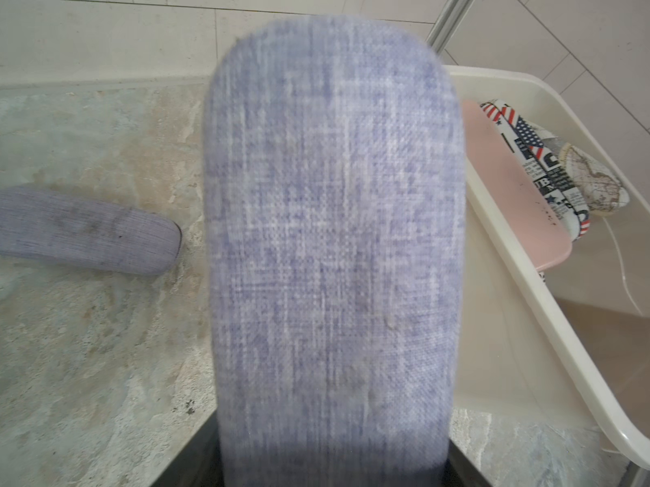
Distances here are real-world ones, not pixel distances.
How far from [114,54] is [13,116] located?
0.441 feet

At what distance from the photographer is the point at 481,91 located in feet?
0.98

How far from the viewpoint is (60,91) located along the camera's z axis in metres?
0.33

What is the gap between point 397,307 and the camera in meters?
0.06

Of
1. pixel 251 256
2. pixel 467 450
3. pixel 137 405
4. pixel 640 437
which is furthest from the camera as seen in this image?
pixel 467 450

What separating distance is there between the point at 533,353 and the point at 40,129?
20.39 inches

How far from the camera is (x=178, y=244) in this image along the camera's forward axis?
27.1 centimetres

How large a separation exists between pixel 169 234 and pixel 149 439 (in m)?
0.17

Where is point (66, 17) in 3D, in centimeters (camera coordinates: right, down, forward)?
(-29.2, -23.9, 31.4)

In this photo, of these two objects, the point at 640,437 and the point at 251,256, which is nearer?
the point at 251,256

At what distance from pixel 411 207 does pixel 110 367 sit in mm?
287

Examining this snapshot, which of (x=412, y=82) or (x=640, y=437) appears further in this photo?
(x=640, y=437)

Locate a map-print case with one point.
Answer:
(593, 181)

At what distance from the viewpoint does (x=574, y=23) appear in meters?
0.44

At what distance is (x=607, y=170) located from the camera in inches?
11.34

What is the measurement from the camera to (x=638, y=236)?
30.2cm

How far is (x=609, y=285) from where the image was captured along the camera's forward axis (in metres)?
0.32

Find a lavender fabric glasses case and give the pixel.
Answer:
(331, 235)

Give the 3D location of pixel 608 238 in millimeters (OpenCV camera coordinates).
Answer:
(336, -5, 326)
